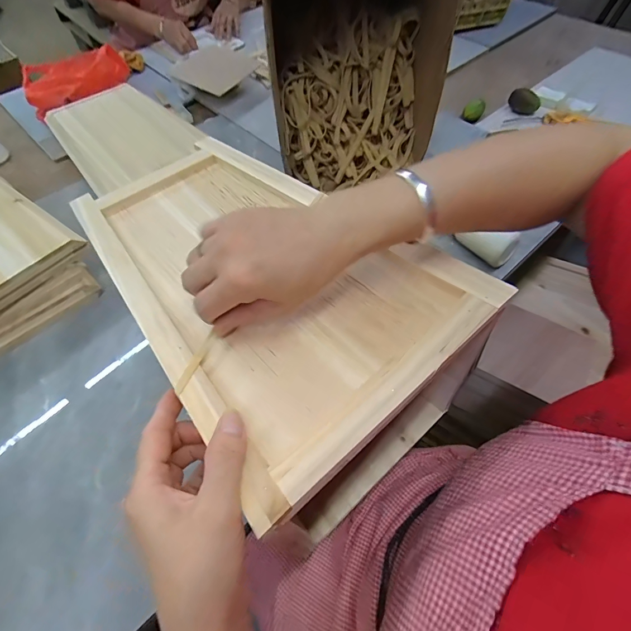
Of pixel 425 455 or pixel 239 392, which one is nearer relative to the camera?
pixel 239 392

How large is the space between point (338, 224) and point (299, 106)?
506mm

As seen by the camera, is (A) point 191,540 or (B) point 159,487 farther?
(B) point 159,487

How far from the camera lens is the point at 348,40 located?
2.045ft

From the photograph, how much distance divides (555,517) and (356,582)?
1.064 ft

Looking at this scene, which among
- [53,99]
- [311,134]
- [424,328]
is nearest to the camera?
[424,328]

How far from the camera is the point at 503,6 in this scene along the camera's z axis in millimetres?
1111

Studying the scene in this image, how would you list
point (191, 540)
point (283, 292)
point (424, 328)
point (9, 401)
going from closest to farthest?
point (191, 540)
point (283, 292)
point (424, 328)
point (9, 401)

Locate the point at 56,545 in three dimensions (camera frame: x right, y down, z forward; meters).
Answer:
(-0.308, 0.273, 0.432)

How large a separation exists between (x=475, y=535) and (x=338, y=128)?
0.68m

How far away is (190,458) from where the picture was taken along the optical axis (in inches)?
11.29

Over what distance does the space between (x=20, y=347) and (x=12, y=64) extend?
6.865 ft

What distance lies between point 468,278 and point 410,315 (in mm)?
60

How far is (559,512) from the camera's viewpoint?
0.20 metres

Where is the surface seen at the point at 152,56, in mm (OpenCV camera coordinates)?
(-483, -765, 1074)

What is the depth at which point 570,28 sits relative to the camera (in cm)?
120.1

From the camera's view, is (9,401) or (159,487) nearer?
(159,487)

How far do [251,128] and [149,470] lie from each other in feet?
2.82

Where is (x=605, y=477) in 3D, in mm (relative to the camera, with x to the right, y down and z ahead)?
(164, 92, 206)

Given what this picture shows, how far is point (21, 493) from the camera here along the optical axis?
45.7 cm

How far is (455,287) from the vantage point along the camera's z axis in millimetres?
303

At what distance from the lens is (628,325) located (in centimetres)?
23.7

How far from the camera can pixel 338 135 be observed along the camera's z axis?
0.70 meters
